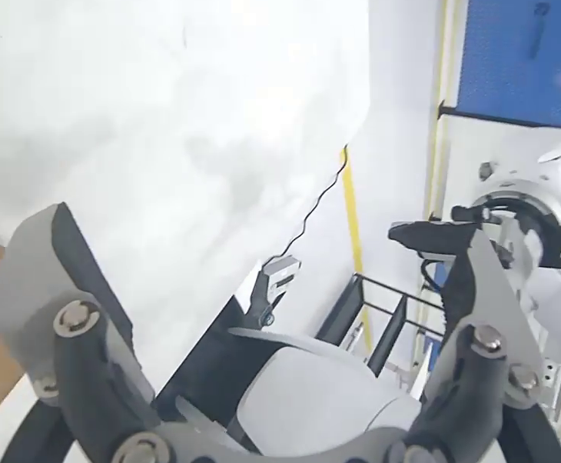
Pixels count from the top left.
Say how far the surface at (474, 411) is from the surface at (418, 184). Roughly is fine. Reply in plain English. Somewhere around 3.63 metres.
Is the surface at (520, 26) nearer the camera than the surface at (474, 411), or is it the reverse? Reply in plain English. That would be the surface at (474, 411).
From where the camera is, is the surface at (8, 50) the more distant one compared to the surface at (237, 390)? nope
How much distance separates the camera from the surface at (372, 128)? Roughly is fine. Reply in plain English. The depth is 2.23 metres.
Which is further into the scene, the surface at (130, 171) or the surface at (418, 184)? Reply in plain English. The surface at (418, 184) is further.
